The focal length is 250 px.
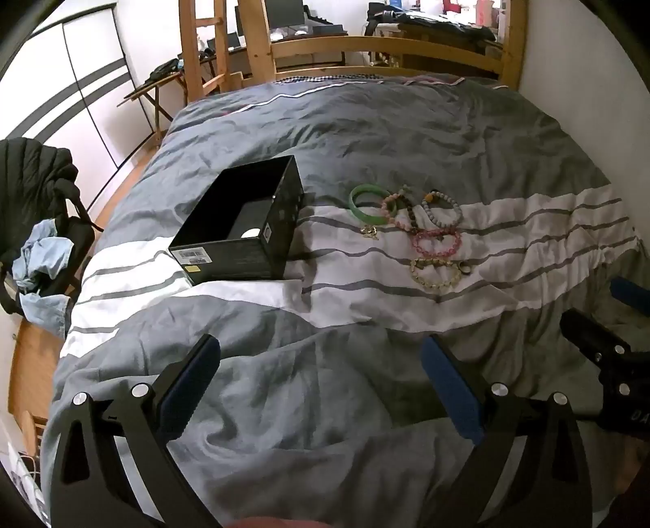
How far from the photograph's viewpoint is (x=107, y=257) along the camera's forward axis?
31.4 centimetres

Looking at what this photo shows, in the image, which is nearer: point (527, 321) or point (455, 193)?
point (527, 321)

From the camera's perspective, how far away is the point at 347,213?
1.138 ft

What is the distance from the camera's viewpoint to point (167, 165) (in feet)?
1.562

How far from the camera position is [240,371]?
0.186 metres

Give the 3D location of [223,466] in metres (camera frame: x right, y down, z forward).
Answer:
(-0.073, 0.143, 0.131)

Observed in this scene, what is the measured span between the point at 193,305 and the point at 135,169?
7.980 ft

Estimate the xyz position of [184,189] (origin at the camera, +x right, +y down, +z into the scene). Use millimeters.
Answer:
(-255, -150, 394)

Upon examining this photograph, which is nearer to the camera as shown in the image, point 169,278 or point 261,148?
point 169,278

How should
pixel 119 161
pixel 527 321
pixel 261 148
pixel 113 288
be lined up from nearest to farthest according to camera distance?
1. pixel 527 321
2. pixel 113 288
3. pixel 261 148
4. pixel 119 161

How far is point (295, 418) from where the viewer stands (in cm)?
17.3

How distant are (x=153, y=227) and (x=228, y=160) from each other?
19.4 centimetres

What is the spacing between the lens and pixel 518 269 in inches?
10.88

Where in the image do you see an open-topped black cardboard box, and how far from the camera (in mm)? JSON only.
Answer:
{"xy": [243, 227], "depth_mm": 345}

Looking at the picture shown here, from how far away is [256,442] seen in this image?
0.158m

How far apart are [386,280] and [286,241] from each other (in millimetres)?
124

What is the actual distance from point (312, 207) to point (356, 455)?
302 mm

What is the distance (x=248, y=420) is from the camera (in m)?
0.168
